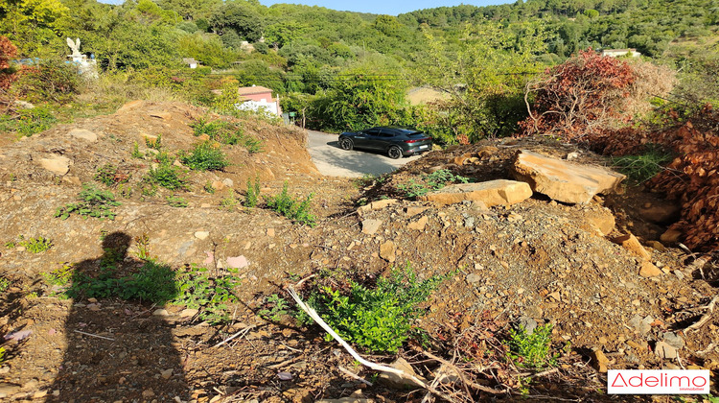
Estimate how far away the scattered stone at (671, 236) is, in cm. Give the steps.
Endpoints: (659, 236), (679, 236)
Real span ≈ 22.5 cm
Apparent span = 679 - 659 = 20 px
Focal length ≈ 370 px
Depth = focal length × real span / apparent span = 370 × 22.5 / 20 = 416.2 cm
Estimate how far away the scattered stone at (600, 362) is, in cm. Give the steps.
Endpoints: (591, 350), (606, 371)
Real span ≈ 19.2 cm
Apparent span = √((606 - 591)² + (371 - 350)²) = 26 px
Depth = focal length × real span / apparent span = 370 × 19.2 / 26 = 273.2 cm
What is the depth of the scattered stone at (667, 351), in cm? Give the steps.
Endpoints: (654, 351), (676, 351)
Real span ≈ 17.7 cm
Apparent span = 676 - 654 = 22 px
Depth = focal length × real span / apparent span = 370 × 17.7 / 22 = 297.7 cm
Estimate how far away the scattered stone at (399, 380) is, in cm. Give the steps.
Endpoints: (392, 362), (415, 387)
Real span ≈ 23.2 cm
Apparent span = √((415 - 392)² + (387 - 362)²) = 34 px
Depth = focal length × real span / apparent span = 370 × 23.2 / 34 = 252.5 cm
